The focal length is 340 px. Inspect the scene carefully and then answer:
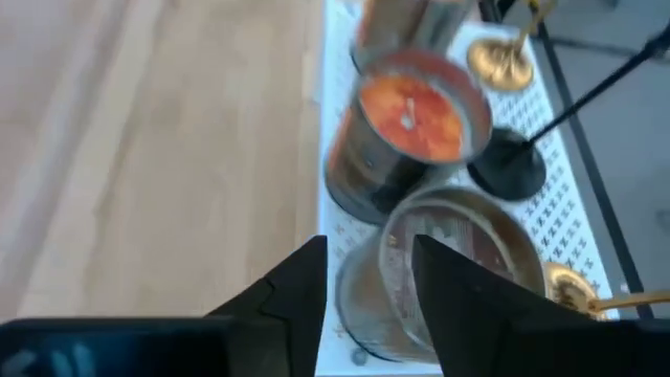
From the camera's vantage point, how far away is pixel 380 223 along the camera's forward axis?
23.1 centimetres

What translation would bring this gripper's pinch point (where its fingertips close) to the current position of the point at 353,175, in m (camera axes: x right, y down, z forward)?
(0.000, -0.027, 0.087)

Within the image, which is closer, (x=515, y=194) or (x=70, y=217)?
(x=515, y=194)

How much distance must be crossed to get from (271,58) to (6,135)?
1.011 ft

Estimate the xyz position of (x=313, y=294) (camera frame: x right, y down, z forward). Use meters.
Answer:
(-0.005, 0.024, 0.078)

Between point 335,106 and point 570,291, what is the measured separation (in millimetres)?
219

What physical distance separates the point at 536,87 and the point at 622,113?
6.966 ft

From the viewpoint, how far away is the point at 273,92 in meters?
0.441

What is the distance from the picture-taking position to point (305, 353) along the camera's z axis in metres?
0.072

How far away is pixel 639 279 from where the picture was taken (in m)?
1.435

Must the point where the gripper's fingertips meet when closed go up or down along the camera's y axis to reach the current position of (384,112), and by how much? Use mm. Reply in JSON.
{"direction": "up", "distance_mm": 58}

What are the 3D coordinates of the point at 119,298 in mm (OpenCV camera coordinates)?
(-203, 102, 316)

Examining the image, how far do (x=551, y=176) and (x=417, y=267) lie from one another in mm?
249

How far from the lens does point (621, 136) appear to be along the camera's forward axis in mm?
1798

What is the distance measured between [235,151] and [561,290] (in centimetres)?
34.0

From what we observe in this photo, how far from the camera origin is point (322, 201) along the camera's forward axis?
0.782 ft

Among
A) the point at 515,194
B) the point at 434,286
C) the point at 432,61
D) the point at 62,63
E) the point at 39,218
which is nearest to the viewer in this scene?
the point at 434,286

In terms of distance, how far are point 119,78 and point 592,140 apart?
6.808ft

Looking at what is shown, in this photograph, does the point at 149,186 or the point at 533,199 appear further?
the point at 149,186

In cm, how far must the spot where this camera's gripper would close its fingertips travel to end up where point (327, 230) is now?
12.2

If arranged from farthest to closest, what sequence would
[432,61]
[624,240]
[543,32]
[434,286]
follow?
1. [543,32]
2. [624,240]
3. [432,61]
4. [434,286]

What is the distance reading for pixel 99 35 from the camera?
43.0 cm

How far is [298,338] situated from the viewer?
66mm

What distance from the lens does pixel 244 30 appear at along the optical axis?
0.477m

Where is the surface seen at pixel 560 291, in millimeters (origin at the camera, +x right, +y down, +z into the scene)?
(157, 71, 235)

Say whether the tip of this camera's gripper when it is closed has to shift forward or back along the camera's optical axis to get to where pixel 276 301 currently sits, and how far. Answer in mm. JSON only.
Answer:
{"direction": "back", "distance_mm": 45}

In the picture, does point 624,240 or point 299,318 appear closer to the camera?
point 299,318
